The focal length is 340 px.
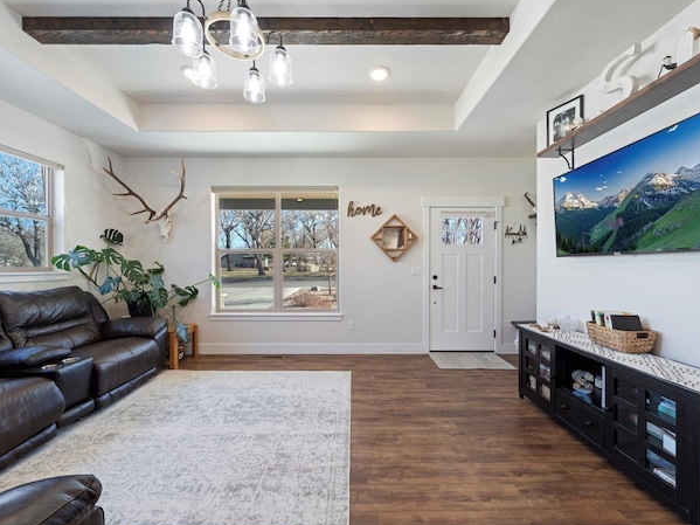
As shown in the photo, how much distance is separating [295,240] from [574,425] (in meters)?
3.70

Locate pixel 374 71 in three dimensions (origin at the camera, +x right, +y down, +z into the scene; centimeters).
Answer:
(22, -167, 299)

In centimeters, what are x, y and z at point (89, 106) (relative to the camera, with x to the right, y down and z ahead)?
(-237, -141, 313)

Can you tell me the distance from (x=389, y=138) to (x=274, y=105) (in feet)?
4.26

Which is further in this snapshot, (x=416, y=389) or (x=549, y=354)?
(x=416, y=389)

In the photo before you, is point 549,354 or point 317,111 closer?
point 549,354

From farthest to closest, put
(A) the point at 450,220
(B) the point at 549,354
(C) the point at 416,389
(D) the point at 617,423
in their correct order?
1. (A) the point at 450,220
2. (C) the point at 416,389
3. (B) the point at 549,354
4. (D) the point at 617,423

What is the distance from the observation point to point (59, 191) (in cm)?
376

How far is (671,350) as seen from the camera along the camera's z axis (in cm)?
197

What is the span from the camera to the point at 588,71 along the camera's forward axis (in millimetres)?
2487

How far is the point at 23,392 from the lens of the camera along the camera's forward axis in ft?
6.94

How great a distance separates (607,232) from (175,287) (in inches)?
183

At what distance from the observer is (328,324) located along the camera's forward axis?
4.64 m

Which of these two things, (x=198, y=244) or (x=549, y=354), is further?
(x=198, y=244)

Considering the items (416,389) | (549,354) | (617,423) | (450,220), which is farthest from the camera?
(450,220)

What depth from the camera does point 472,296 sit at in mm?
4574

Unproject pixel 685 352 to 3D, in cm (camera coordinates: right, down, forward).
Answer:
(191, 51, 188)

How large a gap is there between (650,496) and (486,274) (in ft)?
9.80

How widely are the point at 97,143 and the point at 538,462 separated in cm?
543

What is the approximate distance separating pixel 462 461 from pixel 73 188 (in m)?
4.71

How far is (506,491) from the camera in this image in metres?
1.84

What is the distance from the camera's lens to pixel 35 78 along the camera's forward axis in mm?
2671

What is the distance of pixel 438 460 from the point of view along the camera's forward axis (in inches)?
84.2
